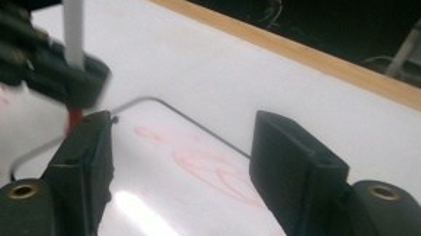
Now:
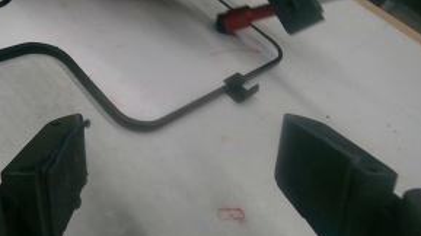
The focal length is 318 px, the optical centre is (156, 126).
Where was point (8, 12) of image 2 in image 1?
out of view
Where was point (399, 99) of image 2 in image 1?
out of view
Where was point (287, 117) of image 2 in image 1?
on the gripper
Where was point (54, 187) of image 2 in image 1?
on the gripper
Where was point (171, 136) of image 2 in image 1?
out of view
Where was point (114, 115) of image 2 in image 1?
out of view
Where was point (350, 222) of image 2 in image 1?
on the gripper
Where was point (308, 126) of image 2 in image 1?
on the gripper
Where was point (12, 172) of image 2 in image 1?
on the gripper
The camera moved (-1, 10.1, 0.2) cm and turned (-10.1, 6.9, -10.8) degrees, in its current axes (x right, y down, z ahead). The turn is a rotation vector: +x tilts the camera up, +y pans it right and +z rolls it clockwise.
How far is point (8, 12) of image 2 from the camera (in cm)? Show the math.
In image 1: out of view, so can't triangulate
Depth ≈ 19.5 cm
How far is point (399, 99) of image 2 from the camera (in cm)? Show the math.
In image 1: out of view, so can't triangulate
Depth ≈ 26.4 cm
